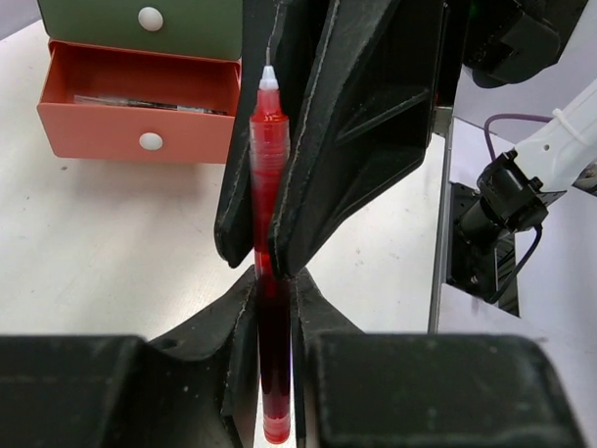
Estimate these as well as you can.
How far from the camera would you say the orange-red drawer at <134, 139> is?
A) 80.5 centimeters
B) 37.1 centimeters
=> B)
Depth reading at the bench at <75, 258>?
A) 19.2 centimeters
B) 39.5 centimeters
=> B)
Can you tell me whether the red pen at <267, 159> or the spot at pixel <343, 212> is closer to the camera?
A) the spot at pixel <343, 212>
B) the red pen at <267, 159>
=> B)
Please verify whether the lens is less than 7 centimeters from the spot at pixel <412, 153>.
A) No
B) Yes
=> A)
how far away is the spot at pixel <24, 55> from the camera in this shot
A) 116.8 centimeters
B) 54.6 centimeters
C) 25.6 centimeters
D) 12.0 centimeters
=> B)
